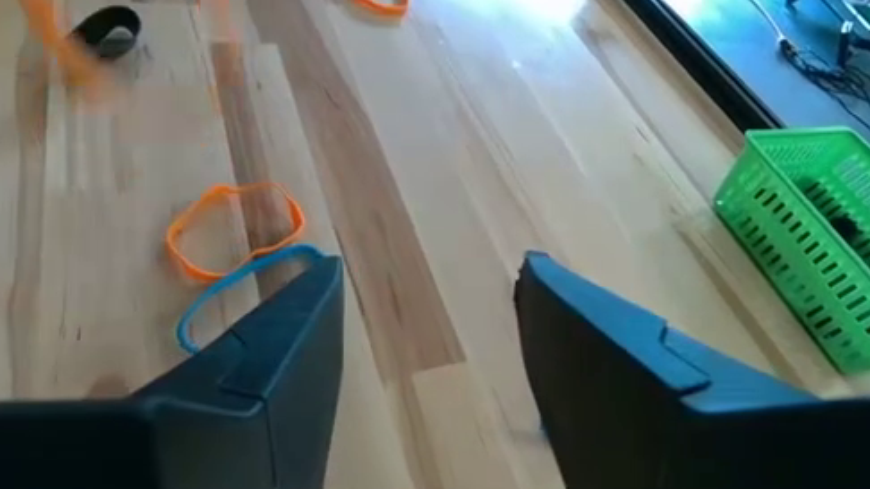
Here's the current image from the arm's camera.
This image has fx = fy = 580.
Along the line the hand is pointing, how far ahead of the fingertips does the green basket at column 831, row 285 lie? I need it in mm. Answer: 184 millimeters
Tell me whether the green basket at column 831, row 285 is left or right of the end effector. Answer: right
